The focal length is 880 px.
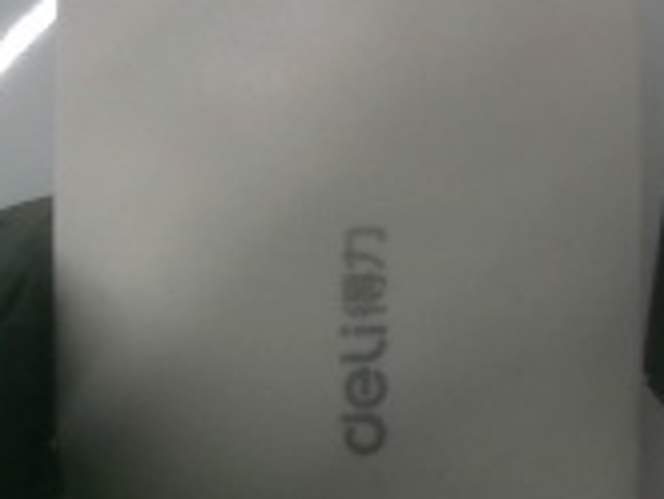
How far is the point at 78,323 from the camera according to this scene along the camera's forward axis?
0.280 ft

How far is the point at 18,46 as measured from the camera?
0.357 feet

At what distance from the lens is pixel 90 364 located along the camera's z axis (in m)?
0.085

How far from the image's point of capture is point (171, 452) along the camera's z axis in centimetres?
8.6

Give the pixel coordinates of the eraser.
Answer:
(344, 215)

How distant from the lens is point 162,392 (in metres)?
0.086

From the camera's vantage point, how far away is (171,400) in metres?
0.086

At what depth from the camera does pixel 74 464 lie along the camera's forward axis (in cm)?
8.6
